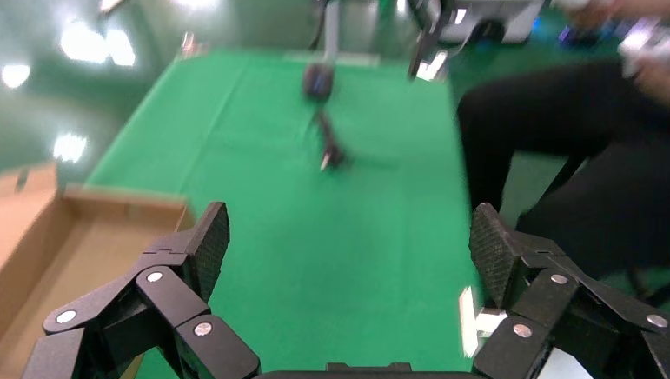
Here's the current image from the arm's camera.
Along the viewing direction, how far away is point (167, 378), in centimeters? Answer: 41.3 cm
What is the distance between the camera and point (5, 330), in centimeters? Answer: 41.5 cm
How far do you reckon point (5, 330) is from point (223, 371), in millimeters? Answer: 505 mm
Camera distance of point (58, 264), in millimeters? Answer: 477 mm
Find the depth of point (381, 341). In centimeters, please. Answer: 47.4 cm
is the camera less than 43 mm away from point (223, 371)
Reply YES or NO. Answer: NO
